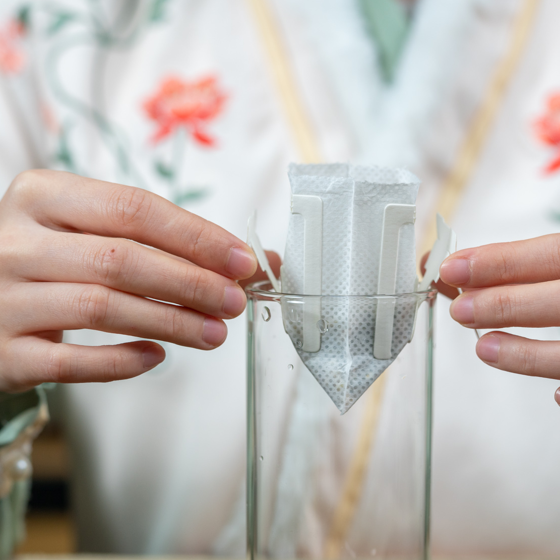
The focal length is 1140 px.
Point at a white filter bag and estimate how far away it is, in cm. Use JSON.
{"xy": [348, 267], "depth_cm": 39.1}
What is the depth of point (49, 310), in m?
0.41
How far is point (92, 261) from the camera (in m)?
0.41
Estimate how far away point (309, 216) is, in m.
0.39
